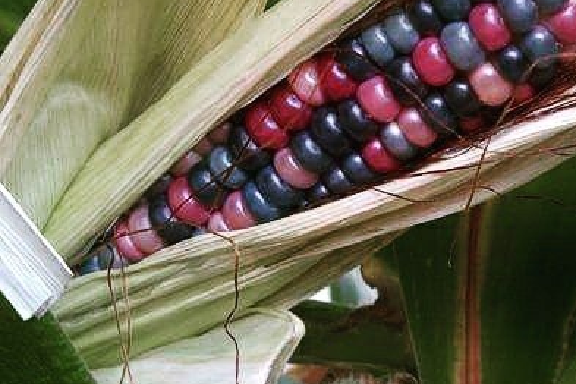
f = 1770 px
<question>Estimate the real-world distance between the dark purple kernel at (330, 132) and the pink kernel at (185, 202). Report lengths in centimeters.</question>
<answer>3.3 cm</answer>
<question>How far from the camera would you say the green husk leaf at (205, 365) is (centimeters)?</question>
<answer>34.6 cm</answer>
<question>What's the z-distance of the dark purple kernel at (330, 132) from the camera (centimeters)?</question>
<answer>34.5 cm</answer>
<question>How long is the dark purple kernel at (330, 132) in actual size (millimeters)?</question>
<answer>10 mm</answer>
